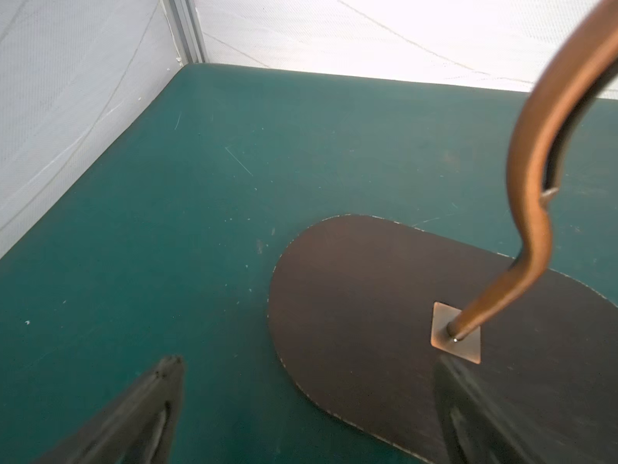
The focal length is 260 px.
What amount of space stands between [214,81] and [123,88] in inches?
4.34

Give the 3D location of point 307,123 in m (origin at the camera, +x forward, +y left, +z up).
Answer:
(0.299, 0.002, 0.118)

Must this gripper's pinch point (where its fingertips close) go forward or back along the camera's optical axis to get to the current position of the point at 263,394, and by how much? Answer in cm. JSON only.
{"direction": "forward", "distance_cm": 5.1}

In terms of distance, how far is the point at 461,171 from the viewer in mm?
252

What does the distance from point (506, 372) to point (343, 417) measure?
0.087m

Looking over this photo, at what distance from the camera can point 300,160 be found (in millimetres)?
262

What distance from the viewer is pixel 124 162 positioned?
26.2 cm

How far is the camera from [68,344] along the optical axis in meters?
0.163

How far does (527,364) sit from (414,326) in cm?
5.7

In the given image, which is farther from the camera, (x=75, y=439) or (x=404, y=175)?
(x=404, y=175)

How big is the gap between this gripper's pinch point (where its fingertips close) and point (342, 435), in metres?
0.067

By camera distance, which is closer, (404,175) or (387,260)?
(387,260)

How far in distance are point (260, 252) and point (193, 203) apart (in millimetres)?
81

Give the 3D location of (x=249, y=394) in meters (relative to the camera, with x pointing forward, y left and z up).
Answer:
(0.147, 0.033, -0.085)

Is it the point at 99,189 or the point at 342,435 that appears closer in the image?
the point at 342,435

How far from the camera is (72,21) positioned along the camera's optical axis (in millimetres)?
252

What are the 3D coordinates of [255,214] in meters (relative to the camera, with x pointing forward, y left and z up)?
(0.222, 0.046, 0.014)

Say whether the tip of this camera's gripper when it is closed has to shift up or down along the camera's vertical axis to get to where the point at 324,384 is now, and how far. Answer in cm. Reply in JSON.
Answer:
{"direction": "down", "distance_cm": 2.3}

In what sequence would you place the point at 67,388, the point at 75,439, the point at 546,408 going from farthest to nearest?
the point at 67,388
the point at 546,408
the point at 75,439

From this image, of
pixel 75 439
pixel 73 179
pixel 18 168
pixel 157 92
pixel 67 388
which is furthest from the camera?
pixel 157 92

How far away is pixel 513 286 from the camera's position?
0.308 ft

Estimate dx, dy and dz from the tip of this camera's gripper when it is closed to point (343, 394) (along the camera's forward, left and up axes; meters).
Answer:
(0.033, -0.017, -0.027)

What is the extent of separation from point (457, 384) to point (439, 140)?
0.259 metres

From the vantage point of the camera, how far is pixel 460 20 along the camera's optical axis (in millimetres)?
303

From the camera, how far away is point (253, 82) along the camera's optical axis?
1.168ft

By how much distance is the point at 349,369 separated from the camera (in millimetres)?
136

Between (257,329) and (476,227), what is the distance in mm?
186
